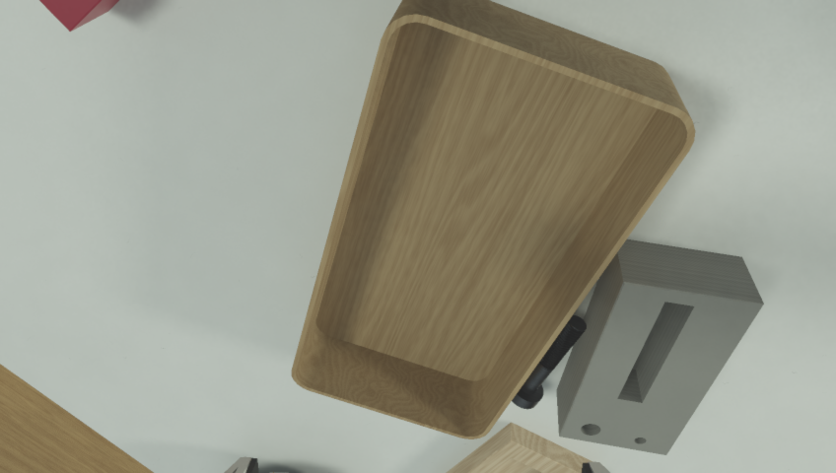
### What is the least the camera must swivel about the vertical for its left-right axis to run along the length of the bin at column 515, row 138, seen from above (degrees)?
73

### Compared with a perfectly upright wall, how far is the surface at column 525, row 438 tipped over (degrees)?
0

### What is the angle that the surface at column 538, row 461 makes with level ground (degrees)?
1

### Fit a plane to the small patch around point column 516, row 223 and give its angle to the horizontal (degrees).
0

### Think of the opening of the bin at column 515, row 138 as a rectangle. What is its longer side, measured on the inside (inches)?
8

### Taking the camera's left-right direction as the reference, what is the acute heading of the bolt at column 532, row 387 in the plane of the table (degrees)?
71

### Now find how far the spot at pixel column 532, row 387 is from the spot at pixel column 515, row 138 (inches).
6

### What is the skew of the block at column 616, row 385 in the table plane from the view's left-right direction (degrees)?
85

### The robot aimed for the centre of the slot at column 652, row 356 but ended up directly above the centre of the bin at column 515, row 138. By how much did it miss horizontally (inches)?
4

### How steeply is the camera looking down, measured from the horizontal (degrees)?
51

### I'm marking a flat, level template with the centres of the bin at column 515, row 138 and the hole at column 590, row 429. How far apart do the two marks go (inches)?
5

